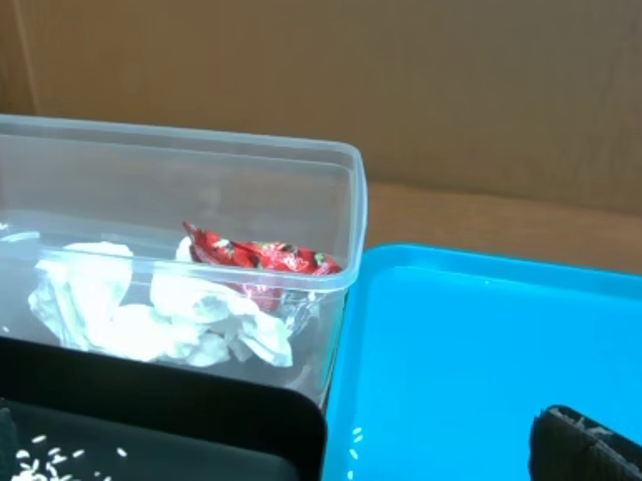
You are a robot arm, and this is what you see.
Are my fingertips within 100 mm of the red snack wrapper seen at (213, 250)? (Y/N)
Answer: N.
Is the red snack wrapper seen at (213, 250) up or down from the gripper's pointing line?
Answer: Down.
